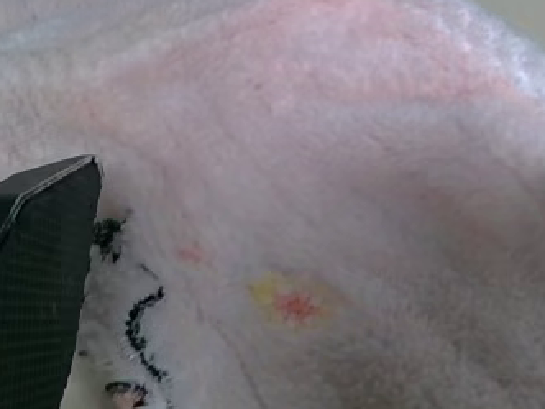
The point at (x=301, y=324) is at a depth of 10.4 cm.
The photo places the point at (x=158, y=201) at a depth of 11.1 cm.
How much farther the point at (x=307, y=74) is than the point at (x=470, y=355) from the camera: 2.1 cm.
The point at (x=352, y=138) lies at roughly 12.0 cm from the camera.
